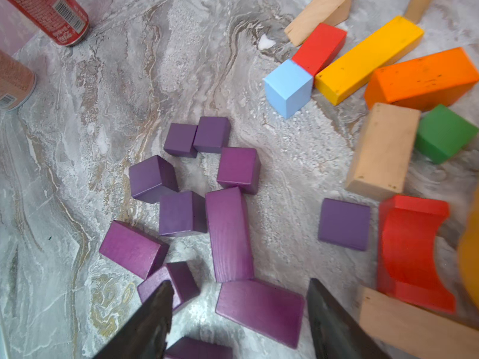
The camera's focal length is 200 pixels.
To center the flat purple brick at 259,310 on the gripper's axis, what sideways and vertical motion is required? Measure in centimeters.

Right by 1.5 cm, then down by 5.4 cm

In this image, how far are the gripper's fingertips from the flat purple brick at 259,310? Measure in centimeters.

Around 6.2 cm

